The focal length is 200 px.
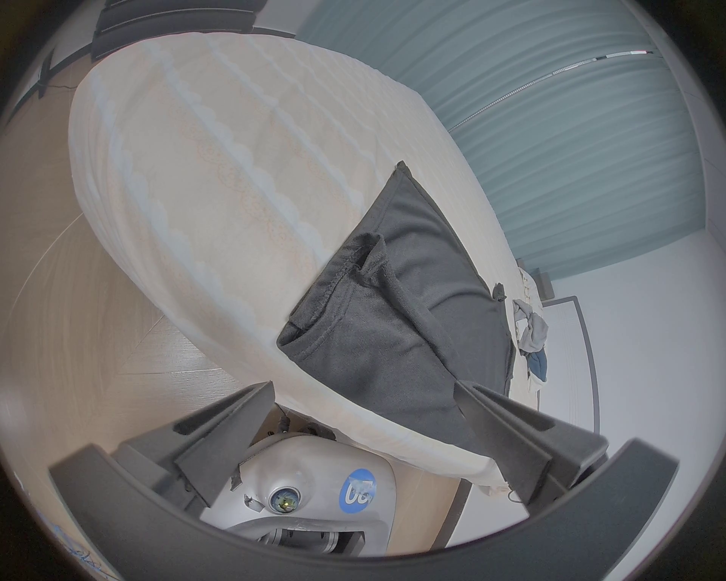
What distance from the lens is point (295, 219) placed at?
0.466ft

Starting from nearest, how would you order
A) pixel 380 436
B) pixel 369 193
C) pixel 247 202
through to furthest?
1. pixel 247 202
2. pixel 380 436
3. pixel 369 193

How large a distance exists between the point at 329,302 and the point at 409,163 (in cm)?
31.5

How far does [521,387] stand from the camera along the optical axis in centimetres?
61.7

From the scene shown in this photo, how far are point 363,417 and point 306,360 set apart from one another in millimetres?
81

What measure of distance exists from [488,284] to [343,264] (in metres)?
0.462

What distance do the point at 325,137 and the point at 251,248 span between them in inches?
6.42

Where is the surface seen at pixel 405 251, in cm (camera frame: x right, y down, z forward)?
(5.1, -4.6, 22.4)

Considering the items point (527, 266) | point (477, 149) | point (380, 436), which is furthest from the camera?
point (527, 266)

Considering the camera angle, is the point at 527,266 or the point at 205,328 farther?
the point at 527,266

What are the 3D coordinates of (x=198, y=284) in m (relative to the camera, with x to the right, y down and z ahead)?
(-0.103, -0.004, 0.102)

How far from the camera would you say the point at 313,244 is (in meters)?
0.148

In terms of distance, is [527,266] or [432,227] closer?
[432,227]

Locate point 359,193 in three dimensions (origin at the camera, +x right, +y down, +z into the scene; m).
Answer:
(-0.002, -0.105, 0.200)

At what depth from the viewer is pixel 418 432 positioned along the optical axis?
17.5 cm

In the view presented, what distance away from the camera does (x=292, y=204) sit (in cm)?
14.2

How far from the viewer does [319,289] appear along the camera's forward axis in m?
0.139

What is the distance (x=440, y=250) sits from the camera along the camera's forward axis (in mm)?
286

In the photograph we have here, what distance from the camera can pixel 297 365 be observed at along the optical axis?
0.424 ft

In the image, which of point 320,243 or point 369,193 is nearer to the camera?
point 320,243

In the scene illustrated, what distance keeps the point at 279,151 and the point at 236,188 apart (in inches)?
2.35

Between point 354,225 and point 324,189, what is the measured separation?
44 mm

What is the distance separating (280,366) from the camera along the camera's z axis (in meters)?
0.129
